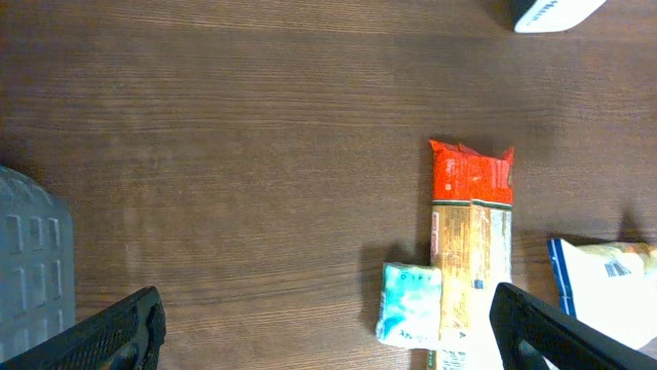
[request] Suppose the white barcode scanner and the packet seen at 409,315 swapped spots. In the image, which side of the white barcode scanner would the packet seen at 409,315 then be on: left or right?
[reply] right
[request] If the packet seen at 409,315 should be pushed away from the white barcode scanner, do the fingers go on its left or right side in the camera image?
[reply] right
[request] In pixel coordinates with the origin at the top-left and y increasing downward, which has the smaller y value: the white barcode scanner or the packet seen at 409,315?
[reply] the white barcode scanner
